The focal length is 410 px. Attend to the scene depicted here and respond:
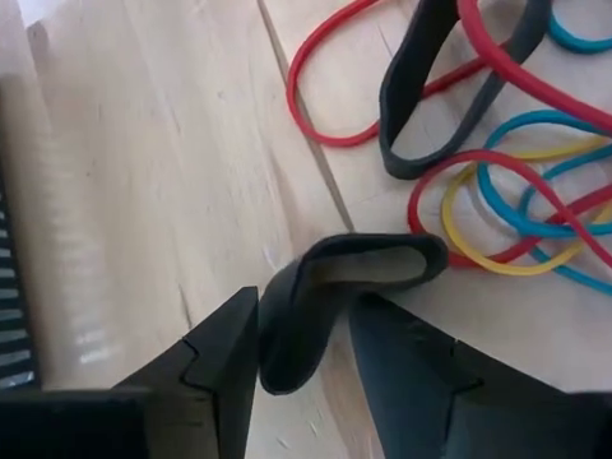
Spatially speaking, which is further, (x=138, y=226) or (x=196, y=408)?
(x=138, y=226)

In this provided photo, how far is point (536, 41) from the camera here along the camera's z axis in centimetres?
9.7

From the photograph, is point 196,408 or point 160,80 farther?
point 160,80

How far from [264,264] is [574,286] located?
0.076 m

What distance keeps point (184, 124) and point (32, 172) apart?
0.064 metres

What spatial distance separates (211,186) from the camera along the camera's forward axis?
0.124 meters

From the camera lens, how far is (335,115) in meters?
0.116

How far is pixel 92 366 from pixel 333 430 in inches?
3.16

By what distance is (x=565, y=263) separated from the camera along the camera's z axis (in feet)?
0.327

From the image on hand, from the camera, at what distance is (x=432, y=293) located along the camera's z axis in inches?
4.22

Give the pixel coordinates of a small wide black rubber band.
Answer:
(335,287)

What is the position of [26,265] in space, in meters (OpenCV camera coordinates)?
(-0.100, 0.013, 0.139)

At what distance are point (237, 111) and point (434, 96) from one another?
0.055 meters

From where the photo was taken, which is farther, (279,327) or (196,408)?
(279,327)

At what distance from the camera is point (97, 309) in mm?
130

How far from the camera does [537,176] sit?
0.304 ft

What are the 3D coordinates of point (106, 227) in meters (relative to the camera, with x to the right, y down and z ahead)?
(-0.066, -0.001, 0.132)

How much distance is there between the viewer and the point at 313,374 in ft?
0.333
